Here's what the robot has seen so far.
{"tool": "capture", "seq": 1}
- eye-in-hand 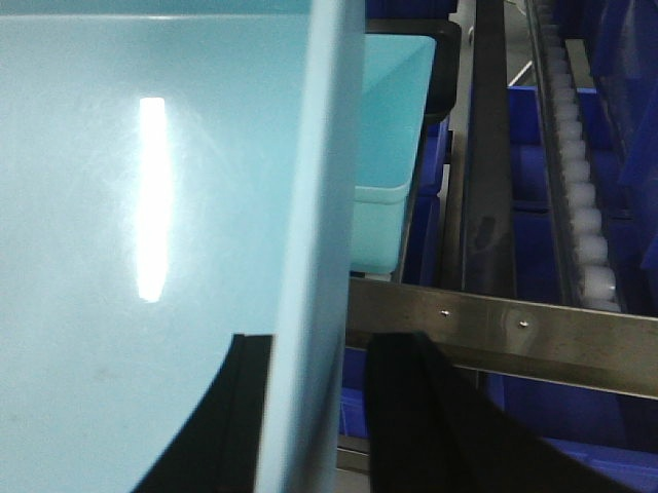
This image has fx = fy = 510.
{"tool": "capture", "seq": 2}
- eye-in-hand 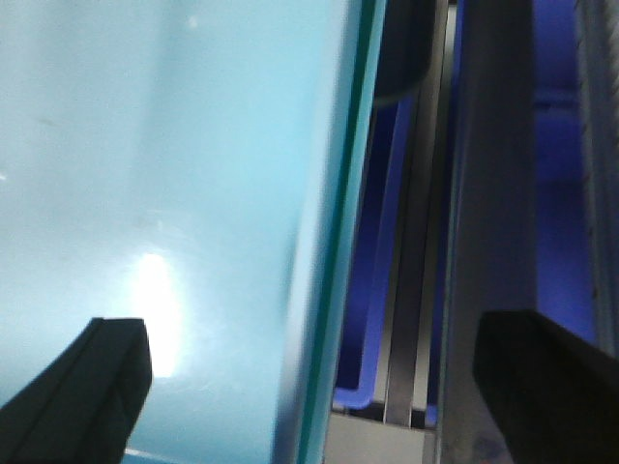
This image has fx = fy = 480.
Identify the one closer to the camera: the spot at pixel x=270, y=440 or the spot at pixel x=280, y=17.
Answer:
the spot at pixel x=270, y=440
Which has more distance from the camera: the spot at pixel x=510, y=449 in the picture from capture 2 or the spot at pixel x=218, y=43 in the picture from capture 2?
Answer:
the spot at pixel x=218, y=43 in the picture from capture 2
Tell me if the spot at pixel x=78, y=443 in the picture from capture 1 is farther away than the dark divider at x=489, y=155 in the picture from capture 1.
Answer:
no
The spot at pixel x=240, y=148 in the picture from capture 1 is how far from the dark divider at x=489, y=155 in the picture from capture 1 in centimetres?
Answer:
36.6 cm
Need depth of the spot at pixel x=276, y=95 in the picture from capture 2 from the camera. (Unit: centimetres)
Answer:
20.8 cm
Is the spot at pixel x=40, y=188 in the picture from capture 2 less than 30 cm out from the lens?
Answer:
yes
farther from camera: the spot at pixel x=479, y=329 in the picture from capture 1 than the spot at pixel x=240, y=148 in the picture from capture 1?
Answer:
yes
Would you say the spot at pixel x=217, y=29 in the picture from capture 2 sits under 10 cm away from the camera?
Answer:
no
